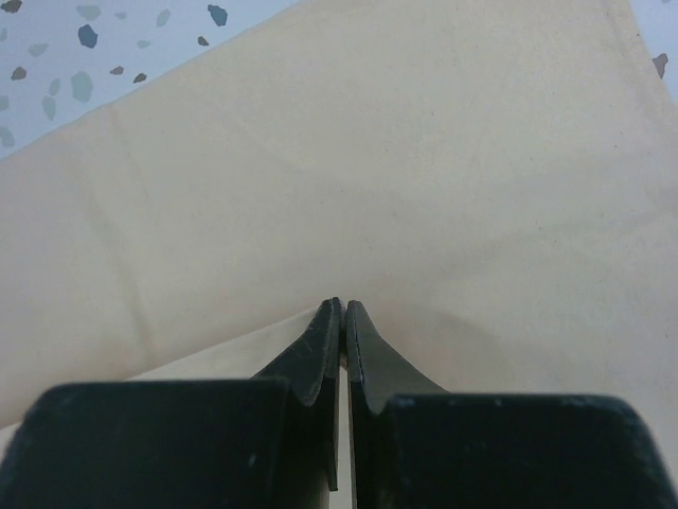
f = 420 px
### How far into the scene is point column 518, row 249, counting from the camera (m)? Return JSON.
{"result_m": 0.211}

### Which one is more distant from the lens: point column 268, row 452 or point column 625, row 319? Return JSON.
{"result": "point column 625, row 319"}

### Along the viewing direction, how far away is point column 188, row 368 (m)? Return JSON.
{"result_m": 0.233}

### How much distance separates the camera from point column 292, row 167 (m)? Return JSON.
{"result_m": 0.230}

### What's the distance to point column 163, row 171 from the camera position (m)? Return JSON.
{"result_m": 0.243}

